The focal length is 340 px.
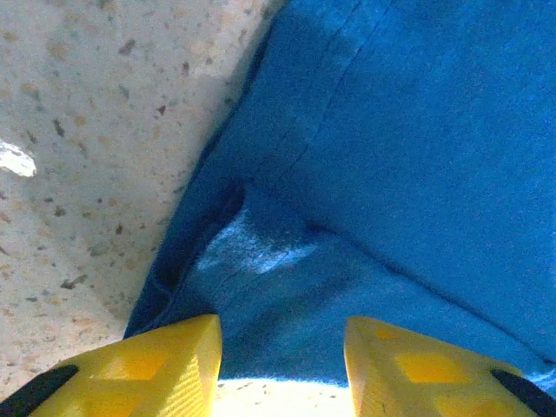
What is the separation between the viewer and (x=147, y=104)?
0.218ft

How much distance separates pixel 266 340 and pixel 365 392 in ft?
0.140

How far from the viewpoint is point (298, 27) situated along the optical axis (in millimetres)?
67

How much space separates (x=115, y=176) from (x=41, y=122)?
16 millimetres

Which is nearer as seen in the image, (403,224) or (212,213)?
(212,213)

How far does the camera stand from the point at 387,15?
71 mm

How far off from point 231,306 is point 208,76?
61 mm

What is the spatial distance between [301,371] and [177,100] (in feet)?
0.351

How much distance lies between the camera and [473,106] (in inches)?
3.60

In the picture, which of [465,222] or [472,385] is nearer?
[472,385]

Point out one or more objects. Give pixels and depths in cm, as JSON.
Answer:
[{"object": "shirt", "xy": [391, 175], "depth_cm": 9.4}]

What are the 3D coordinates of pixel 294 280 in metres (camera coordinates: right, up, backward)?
(0.005, -0.022, -0.101)

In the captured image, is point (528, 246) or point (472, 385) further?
point (528, 246)

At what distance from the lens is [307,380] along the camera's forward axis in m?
0.133

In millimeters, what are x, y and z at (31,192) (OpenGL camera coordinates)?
(-50, 3, -68)

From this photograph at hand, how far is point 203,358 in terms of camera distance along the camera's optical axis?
2.97 inches

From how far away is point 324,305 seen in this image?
11.0cm

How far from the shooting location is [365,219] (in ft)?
0.325
